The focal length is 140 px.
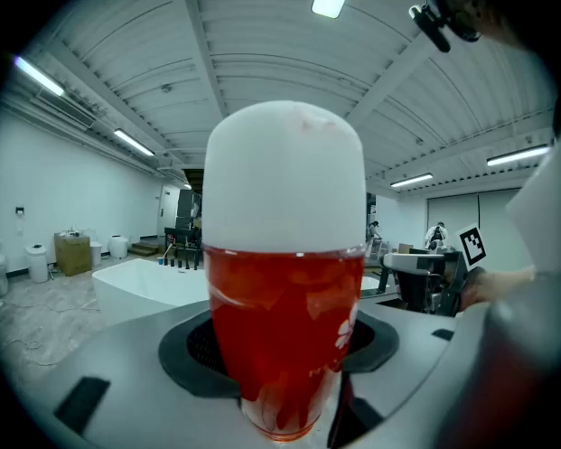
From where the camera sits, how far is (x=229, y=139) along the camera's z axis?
6.4 cm

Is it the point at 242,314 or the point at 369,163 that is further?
the point at 369,163

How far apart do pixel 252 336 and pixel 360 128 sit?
2.75 m

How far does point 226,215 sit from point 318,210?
0.145ft

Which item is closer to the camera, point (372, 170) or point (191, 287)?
point (191, 287)

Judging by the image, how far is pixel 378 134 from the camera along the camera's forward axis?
5.861ft

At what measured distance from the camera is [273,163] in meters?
0.06

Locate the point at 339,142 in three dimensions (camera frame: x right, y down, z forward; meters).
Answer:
(0.031, -0.044, 0.063)

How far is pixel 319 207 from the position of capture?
6.1 cm

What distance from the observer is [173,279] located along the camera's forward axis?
3.497ft

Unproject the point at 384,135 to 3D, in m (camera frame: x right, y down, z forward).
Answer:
(1.791, -1.540, 1.782)

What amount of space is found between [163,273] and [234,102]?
242.9 centimetres

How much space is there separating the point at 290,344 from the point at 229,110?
265.4 centimetres

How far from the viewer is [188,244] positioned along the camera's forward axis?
10.819 feet

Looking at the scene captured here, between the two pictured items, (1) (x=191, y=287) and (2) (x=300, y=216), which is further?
(1) (x=191, y=287)

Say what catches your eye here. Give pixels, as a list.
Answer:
- bottle [285,275]
- white bathtub [143,283]

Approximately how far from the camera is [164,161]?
3189 mm

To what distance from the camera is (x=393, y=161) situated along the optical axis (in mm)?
2444
